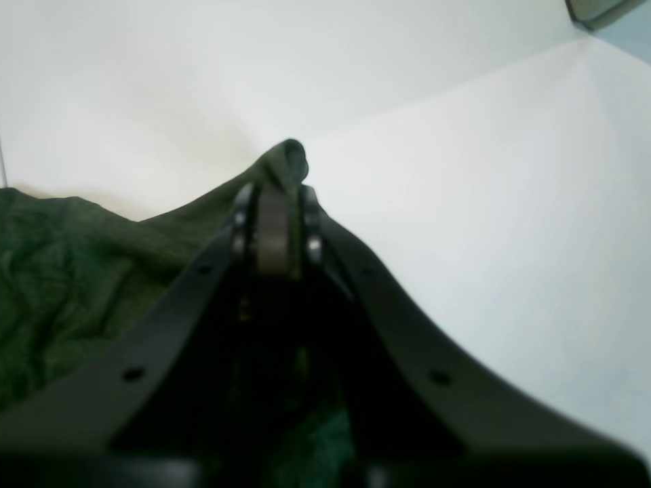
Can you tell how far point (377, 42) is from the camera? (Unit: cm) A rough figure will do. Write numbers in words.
twenty-two centimetres
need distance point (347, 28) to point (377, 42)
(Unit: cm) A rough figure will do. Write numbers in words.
two centimetres
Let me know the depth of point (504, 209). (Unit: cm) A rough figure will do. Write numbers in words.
twenty-three centimetres
